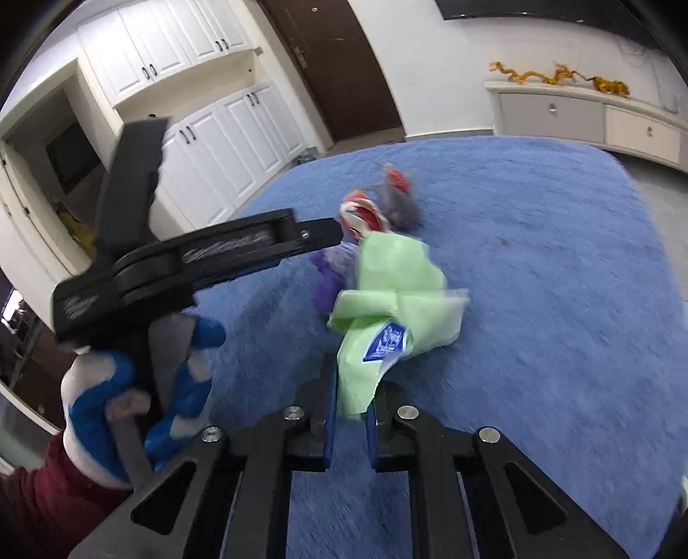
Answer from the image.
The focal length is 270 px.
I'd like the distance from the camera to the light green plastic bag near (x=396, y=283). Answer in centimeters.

That's 11.1 cm.

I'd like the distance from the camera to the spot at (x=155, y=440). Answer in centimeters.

That's 9.1 cm.

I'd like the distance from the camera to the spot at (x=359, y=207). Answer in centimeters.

That's 21.4 cm.

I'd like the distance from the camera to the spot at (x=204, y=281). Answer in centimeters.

That's 9.2 cm.

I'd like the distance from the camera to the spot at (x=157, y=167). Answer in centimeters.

That's 8.6 cm.

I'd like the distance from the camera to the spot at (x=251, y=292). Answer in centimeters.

That's 24.5 cm.

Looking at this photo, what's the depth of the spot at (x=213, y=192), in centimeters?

Estimated at 160.6 cm.

